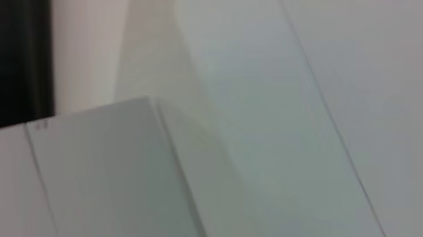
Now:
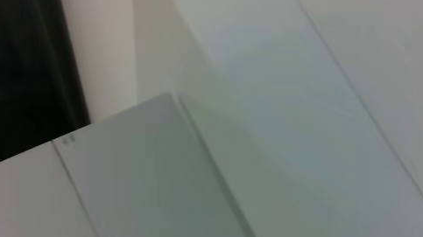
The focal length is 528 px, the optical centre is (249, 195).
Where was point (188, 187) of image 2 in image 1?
[153, 190]
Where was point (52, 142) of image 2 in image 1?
[25, 126]
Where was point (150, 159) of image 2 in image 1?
[119, 157]
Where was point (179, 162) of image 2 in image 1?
[147, 164]
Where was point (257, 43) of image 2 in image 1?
[246, 64]
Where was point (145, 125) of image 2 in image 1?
[120, 124]
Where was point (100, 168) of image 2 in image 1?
[68, 158]
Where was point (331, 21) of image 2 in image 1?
[319, 55]
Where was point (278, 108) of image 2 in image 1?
[256, 125]
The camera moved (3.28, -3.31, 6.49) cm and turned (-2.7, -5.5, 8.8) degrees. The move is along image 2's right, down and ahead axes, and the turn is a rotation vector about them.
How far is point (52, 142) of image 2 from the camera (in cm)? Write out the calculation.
Match in image 1: (25, 126)
Lens distortion: small
With the camera's turn undone = (25, 126) rotated by (2.7, 5.5, -8.8) degrees = (72, 134)
Parallax in x = 72 - 52 = 20 px
Pixels from centre = 72 - 249 = -177 px
Depth = (focal length * move right - pixels from centre * move ahead) / parallax = (528 * 3.28 - (-177) * 6.49) / 20 = (1731.84 - (-1148.73)) / 20 = 2880.57 / 20 = 144.0 cm
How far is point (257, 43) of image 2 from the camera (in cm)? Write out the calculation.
Match in image 1: (246, 64)
Lens distortion: small
With the camera's turn undone = (246, 64) rotated by (2.7, 5.5, -8.8) degrees = (275, 35)
Parallax in x = 275 - 257 = 18 px
Pixels from centre = 275 - 249 = 26 px
Depth = (focal length * move right - pixels from centre * move ahead) / parallax = (528 * 3.28 - 26 * 6.49) / 18 = (1731.84 - 168.74) / 18 = 1563.1 / 18 = 86.8 cm
